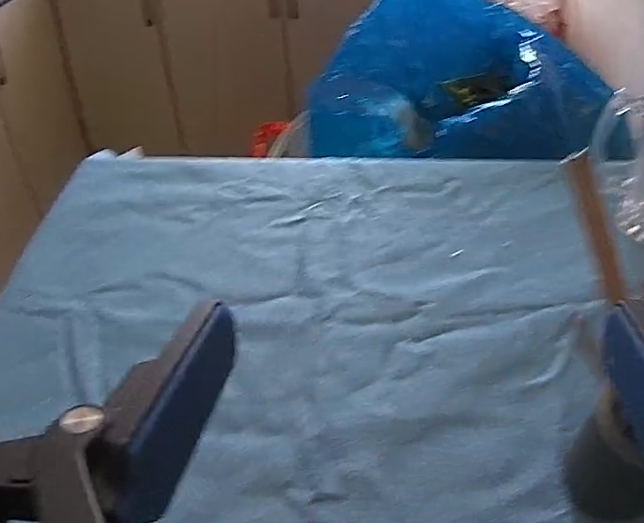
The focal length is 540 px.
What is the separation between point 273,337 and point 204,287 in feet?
0.272

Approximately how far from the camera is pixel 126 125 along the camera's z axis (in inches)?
64.92

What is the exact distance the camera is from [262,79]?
150.0cm

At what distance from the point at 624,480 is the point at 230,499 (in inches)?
9.20

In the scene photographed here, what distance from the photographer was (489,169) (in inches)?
22.00

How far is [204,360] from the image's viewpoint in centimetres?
10.4

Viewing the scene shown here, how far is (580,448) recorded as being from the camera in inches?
11.27

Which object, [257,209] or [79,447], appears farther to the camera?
[257,209]

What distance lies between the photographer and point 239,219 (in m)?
0.521

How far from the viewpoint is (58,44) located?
144.0 cm

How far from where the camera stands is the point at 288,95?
5.027 feet

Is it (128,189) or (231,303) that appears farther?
(128,189)

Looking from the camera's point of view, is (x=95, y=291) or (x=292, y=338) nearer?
(x=292, y=338)

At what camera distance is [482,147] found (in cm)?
61.1

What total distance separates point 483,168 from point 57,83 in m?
1.421

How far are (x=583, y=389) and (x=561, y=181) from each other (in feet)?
0.861

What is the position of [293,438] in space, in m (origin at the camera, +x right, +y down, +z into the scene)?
(-0.023, 0.121, 0.356)

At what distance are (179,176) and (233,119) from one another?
1088 mm

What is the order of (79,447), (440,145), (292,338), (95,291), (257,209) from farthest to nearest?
(440,145)
(257,209)
(95,291)
(292,338)
(79,447)

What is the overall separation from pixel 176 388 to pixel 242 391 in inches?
11.97

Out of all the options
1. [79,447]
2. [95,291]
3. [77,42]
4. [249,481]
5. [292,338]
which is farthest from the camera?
[77,42]

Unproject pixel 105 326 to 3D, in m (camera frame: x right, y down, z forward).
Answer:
(-0.182, 0.060, 0.430)

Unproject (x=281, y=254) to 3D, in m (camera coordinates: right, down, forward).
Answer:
(-0.036, -0.006, 0.486)
